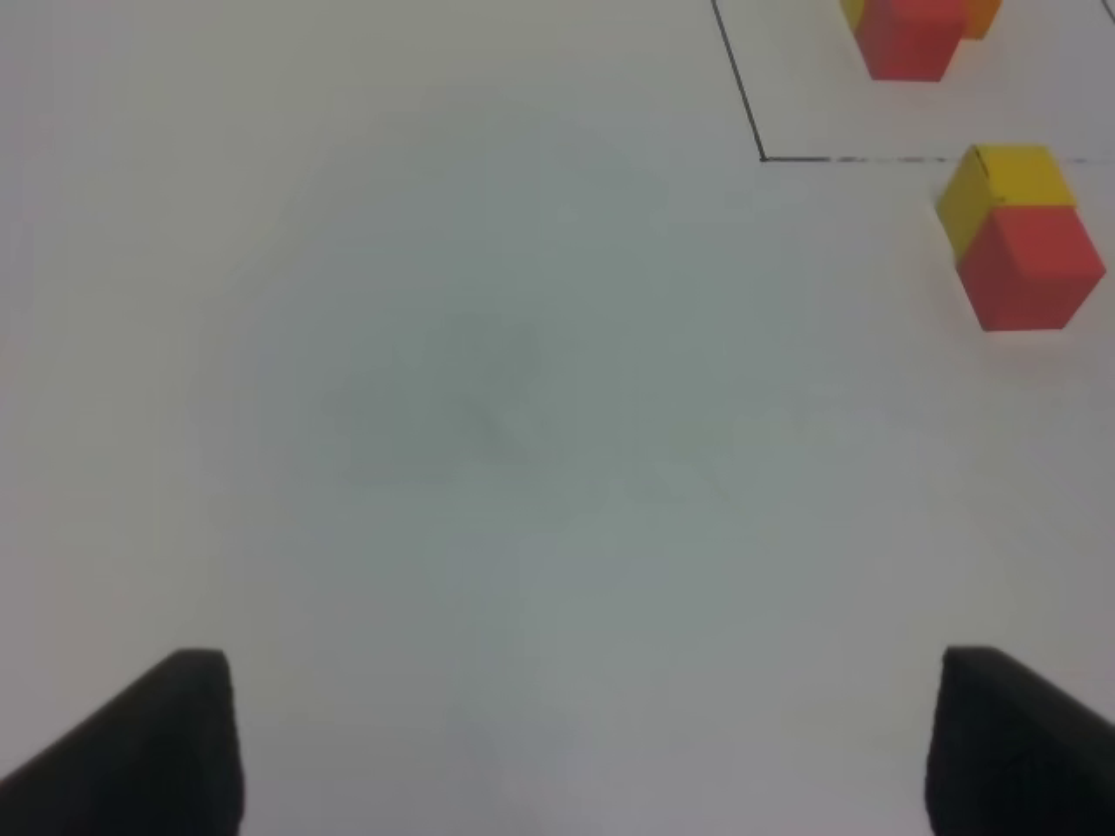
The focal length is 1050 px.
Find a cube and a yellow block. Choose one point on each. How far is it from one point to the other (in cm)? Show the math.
Cube: pixel (1032, 265), depth ≈ 44.7 cm
Yellow block: pixel (997, 175), depth ≈ 47.4 cm
Offset in the image plane ≈ 4.4 cm
Depth offset = 47.4 - 44.7 = 2.7 cm
Total distance = √(offset in the image plane² + depth offset²) = √(4.4² + 2.7²) = 5.2 cm
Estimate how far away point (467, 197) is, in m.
0.488
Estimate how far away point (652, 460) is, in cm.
41.7
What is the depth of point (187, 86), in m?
0.510
